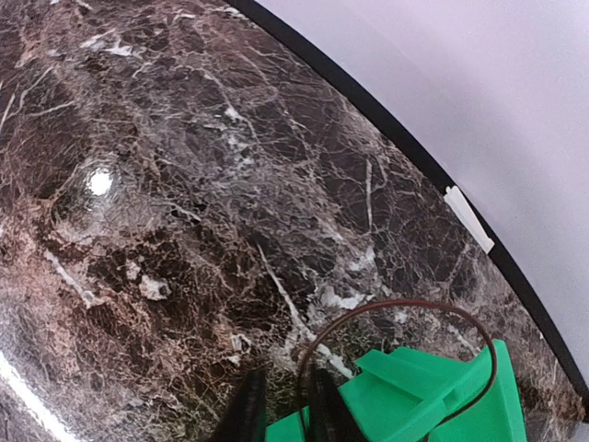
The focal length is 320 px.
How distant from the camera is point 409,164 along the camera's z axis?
201 millimetres

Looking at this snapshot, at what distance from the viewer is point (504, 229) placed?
0.22 m

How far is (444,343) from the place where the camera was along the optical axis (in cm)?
18.2

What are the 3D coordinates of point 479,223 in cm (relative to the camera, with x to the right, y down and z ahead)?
(15.9, 0.1, 22.6)

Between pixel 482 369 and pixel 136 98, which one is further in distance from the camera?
pixel 136 98

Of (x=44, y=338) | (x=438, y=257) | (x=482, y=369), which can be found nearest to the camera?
(x=482, y=369)

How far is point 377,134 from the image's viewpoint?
0.657ft

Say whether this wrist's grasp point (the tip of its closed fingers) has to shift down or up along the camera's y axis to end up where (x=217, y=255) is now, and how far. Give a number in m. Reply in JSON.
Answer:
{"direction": "up", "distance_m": 0.034}

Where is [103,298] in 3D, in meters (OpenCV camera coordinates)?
(-0.097, 0.041, 0.145)

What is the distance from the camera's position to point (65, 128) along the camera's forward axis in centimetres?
15.6

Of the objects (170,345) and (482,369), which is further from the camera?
(170,345)

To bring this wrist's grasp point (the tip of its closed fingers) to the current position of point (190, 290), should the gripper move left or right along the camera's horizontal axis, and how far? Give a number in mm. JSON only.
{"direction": "left", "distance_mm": 50}

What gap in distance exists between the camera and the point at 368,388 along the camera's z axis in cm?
14.4

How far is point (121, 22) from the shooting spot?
177 mm

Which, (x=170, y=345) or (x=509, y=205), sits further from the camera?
(x=509, y=205)

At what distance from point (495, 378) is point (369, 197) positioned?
0.411 ft

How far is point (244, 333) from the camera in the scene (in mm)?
158

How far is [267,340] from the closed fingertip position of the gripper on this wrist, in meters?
0.07

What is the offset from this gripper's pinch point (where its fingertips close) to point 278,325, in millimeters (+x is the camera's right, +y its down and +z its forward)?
(-4, 4, 69)

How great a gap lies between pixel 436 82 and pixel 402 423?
0.19 m

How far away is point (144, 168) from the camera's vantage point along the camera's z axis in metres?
0.16

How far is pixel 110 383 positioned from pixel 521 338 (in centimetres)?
29.5

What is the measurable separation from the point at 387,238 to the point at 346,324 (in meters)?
0.06

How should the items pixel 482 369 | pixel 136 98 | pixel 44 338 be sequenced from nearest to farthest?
pixel 482 369 → pixel 44 338 → pixel 136 98

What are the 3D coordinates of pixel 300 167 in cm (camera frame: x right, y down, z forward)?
(0.9, -3.2, 18.3)

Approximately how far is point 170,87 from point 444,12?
0.561 feet

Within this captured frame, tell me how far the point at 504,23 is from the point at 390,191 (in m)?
0.13
